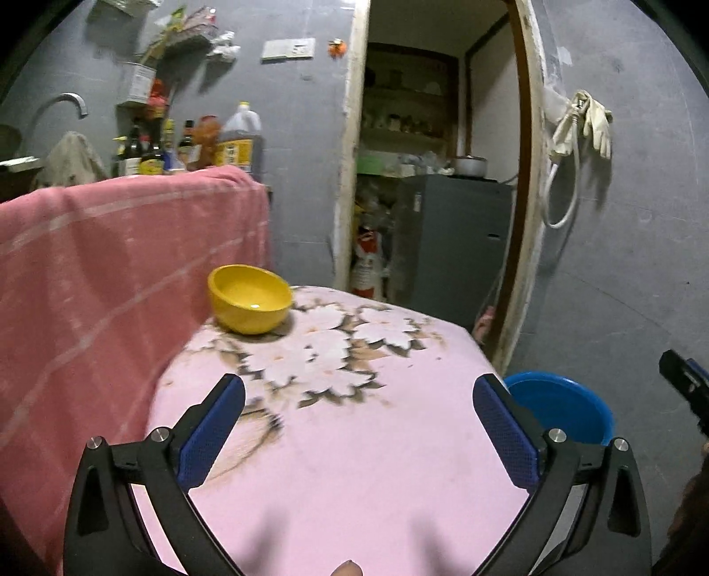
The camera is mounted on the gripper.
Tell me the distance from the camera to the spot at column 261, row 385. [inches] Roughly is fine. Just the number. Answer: 12
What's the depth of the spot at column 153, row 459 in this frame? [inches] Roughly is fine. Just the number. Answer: 2
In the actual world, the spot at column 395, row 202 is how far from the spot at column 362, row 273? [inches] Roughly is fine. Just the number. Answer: 20
